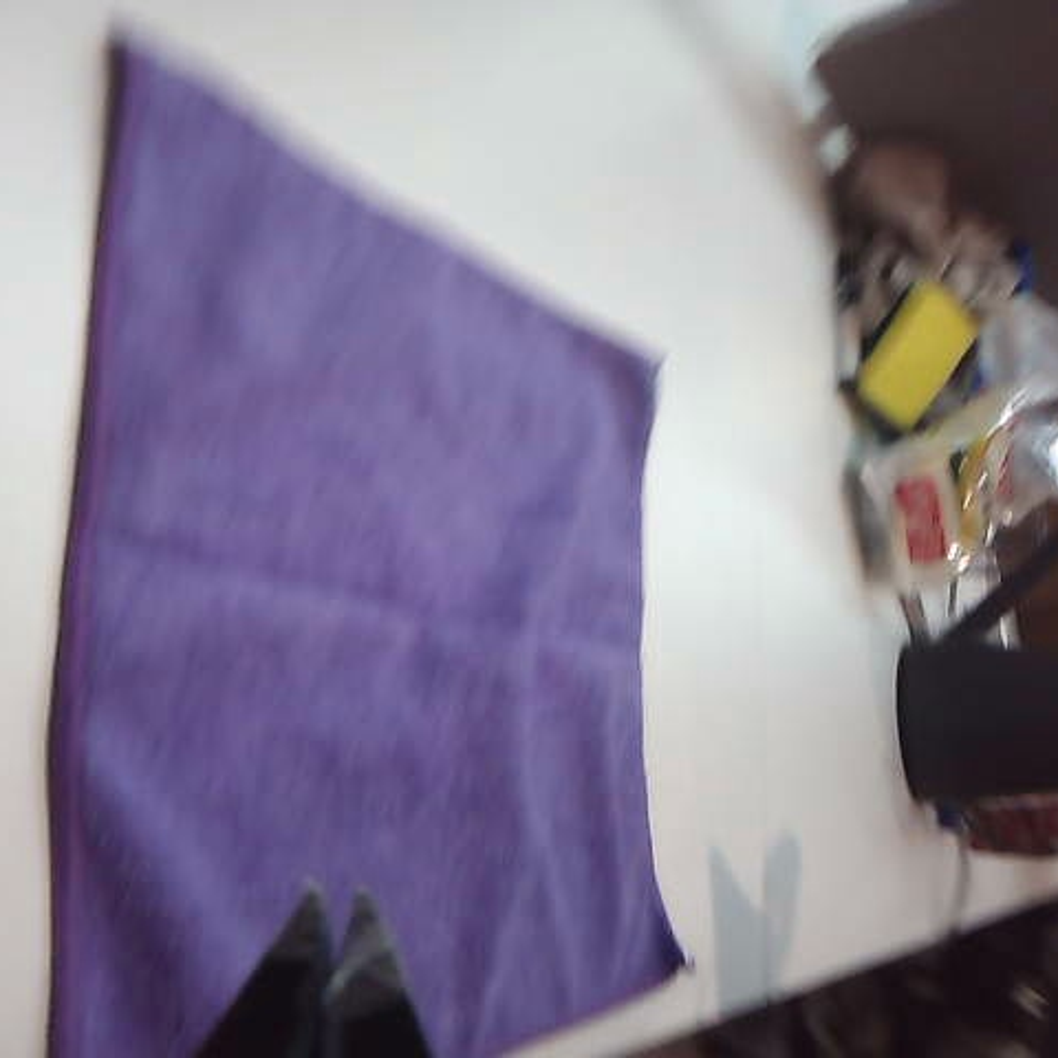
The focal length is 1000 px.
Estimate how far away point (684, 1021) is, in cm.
45.5
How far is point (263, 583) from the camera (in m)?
0.258
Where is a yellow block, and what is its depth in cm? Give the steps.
Pixel: (918, 351)
Opposite edges: (875, 415), (955, 296)
Apparent span = √((955 − 875)² + (415 − 296)²) = 143 px
True span ≈ 11.5 cm
Distance from the camera = focal length × true span ÷ apparent span = 1000 × 11.5 ÷ 143 = 80.4 cm
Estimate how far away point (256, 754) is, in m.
0.253
